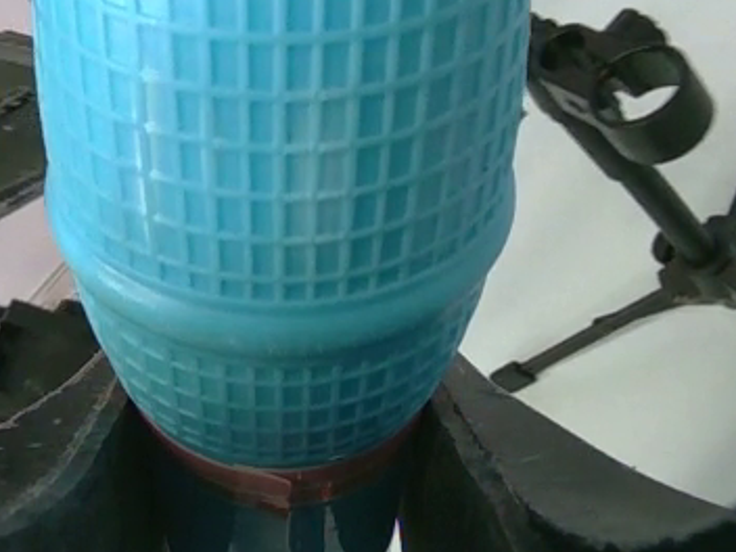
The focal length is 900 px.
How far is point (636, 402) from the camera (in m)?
0.407
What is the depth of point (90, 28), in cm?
6.5
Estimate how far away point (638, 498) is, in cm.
7.3
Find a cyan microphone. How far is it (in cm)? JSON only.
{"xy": [281, 32], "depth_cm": 6.1}
